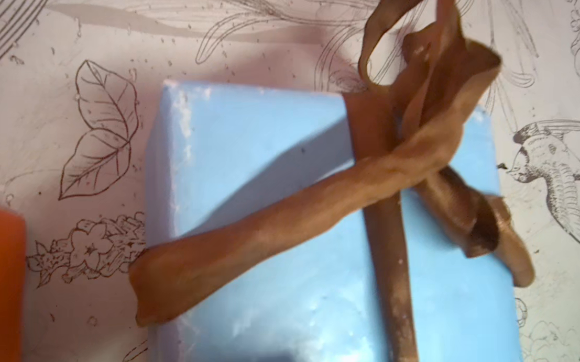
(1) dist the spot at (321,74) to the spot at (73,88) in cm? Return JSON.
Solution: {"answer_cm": 14.1}
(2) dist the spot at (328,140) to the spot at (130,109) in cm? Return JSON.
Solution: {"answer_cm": 10.9}
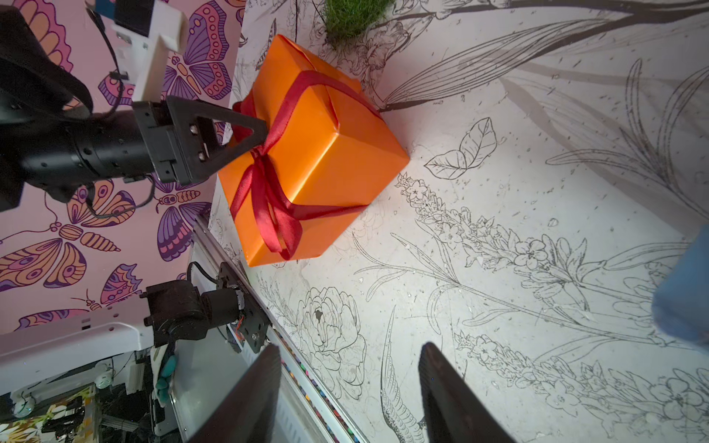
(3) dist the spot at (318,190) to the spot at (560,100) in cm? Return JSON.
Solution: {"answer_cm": 19.7}
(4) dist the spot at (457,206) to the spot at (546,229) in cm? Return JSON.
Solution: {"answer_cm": 6.8}
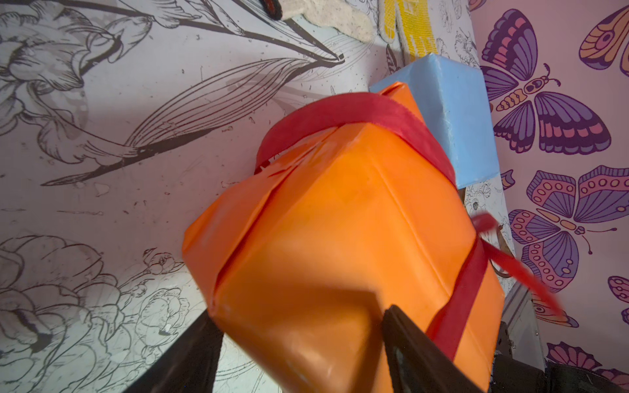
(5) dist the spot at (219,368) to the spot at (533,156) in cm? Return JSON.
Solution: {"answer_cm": 70.3}
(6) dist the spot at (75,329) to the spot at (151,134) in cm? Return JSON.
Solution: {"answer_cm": 11.4}
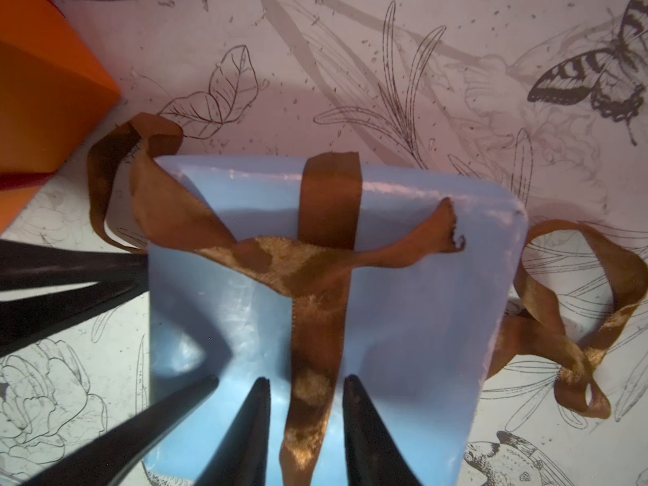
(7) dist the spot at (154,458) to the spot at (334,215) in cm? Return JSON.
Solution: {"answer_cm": 12.2}
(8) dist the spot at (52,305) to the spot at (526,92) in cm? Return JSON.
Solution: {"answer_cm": 25.5}
